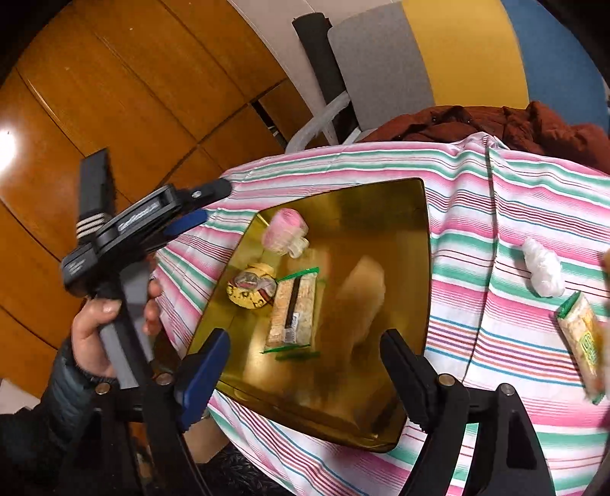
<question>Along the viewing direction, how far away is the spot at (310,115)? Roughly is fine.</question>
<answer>1.31m.</answer>
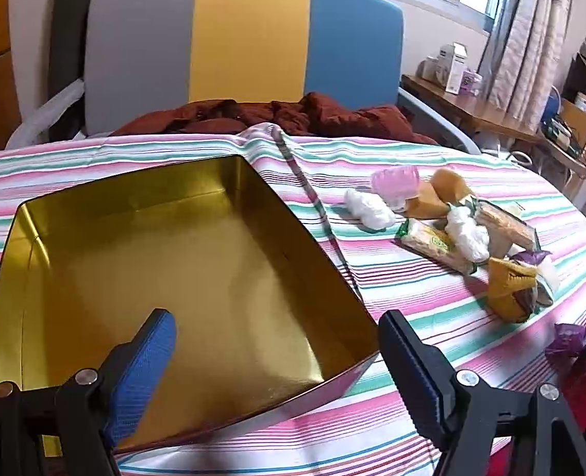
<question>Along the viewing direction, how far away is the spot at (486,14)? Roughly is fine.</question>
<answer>1.20m.</answer>
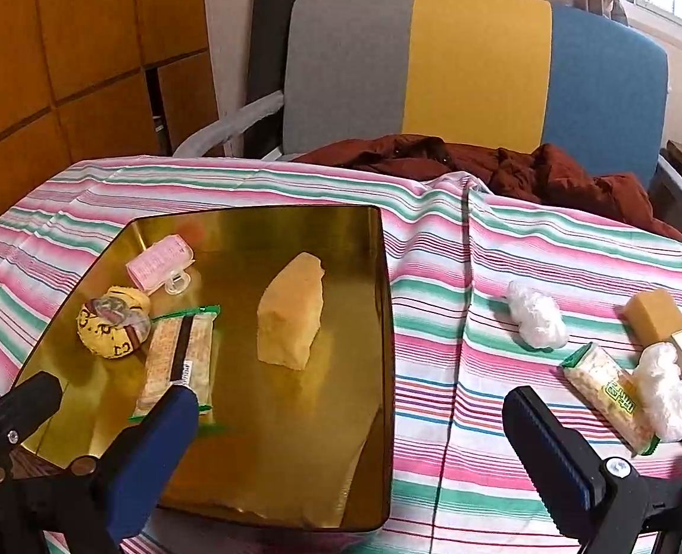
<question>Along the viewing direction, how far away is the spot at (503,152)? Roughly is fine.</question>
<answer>0.80m.</answer>
